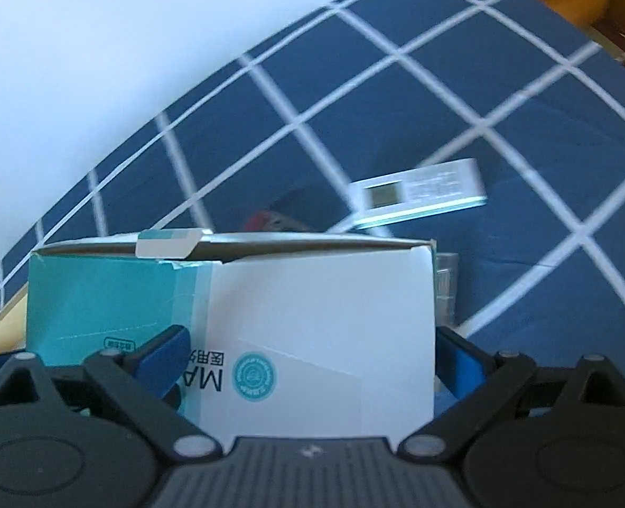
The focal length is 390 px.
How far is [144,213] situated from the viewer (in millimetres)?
490

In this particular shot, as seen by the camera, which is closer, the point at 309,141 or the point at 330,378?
the point at 330,378

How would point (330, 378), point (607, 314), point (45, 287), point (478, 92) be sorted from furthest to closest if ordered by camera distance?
1. point (478, 92)
2. point (607, 314)
3. point (45, 287)
4. point (330, 378)

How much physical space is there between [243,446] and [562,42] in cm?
52.9

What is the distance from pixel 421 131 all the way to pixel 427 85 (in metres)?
0.066

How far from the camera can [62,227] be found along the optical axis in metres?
0.557

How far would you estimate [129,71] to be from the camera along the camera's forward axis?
0.475 m

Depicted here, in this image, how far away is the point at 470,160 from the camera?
0.338 metres

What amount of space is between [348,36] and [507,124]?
0.815 feet

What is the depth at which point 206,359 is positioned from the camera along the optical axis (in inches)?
5.28

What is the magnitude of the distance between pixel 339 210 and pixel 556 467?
0.353m

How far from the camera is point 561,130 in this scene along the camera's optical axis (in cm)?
33.2

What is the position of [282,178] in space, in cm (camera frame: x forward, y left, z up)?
(42.7, 3.3, 8.3)

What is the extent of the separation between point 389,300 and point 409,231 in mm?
245

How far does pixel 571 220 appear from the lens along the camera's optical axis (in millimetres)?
305

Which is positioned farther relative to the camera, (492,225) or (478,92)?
(478,92)

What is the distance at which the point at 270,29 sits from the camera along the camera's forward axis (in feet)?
1.695

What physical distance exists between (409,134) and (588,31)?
128.3cm

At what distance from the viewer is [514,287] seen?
1.009 ft

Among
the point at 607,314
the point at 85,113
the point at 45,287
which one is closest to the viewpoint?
the point at 45,287

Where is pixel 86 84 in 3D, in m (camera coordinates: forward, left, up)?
(0.457, 0.324, 0.240)

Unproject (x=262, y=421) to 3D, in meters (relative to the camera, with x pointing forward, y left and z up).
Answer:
(0.124, 0.017, -0.057)

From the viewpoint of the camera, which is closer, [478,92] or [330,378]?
[330,378]
